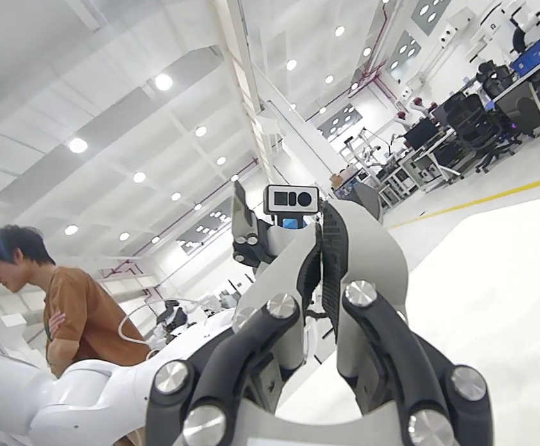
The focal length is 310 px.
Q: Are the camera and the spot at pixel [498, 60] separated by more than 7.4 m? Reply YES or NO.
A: NO
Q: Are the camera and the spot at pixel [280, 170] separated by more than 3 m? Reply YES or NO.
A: YES
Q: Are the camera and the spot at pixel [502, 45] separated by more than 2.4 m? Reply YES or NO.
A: YES
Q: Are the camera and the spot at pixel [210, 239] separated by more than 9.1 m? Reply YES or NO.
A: NO
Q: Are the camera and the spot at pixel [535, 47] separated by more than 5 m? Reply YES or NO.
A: NO
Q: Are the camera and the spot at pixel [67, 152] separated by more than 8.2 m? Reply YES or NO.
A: NO
